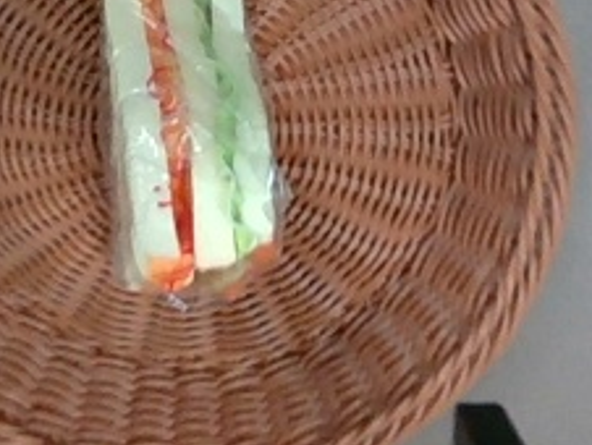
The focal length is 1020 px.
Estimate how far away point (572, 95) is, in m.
0.37
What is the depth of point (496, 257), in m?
0.39
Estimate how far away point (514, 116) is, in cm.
38.5
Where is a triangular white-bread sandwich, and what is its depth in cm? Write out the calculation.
Location: (192, 137)
Edges: (114, 109), (260, 100)
Apparent span = sqrt((260 - 114)**2 + (109 - 100)**2) = 146 px
Physical span ~ 4.9 cm
Distance = focal length * physical span / apparent span = 1020 * 4.9 / 146 = 34.2 cm
